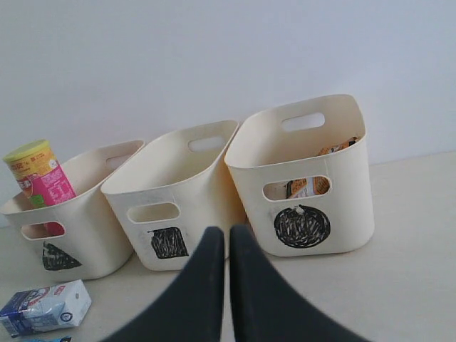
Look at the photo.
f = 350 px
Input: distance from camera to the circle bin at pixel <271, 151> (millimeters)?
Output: Roughly 641 mm.
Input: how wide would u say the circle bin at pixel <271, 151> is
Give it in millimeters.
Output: Roughly 159 mm.
